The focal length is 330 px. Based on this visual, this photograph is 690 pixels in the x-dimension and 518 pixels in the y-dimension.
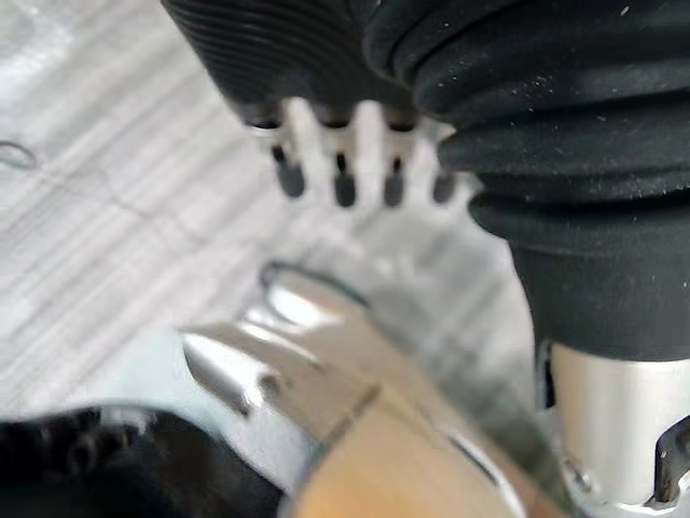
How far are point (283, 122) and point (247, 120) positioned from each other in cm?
1.2

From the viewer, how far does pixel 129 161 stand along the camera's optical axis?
20.27 inches

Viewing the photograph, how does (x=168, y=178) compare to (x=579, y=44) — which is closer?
(x=579, y=44)

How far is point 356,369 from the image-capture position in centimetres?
17.9

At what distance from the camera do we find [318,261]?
0.535m

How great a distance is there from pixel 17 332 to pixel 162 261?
22.8 cm

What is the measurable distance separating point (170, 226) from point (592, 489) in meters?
0.568

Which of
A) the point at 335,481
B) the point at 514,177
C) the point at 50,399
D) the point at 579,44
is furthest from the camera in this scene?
the point at 50,399

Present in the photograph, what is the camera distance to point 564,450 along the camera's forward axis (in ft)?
0.309

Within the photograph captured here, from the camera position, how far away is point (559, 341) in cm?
7.9

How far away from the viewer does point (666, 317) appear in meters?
0.061

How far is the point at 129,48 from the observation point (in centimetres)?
53.1

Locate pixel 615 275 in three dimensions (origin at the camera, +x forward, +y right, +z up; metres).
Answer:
(0.062, 0.050, -0.001)

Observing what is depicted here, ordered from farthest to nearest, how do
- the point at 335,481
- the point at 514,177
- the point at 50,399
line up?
the point at 50,399 > the point at 335,481 > the point at 514,177

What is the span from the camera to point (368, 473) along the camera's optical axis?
0.420 feet

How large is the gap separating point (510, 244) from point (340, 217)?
478 millimetres

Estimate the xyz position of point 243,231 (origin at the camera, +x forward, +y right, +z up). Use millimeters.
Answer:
(524, -180, 61)

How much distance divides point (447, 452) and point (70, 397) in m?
0.572

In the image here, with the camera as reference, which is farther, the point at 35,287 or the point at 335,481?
the point at 35,287

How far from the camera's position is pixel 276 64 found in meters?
0.083

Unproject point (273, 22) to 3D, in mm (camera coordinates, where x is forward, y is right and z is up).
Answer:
(71, -18, 55)

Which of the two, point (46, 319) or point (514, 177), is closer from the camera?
point (514, 177)

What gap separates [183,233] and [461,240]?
0.464m
